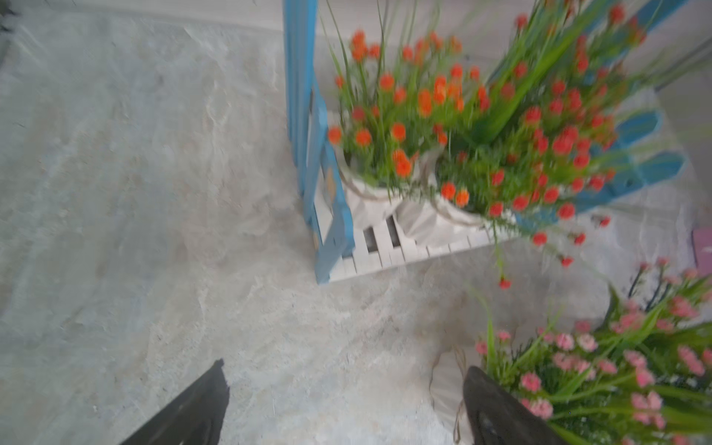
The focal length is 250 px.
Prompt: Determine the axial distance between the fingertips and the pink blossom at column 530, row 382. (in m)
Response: about 0.038 m

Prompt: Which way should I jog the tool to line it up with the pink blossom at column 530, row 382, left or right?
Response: right

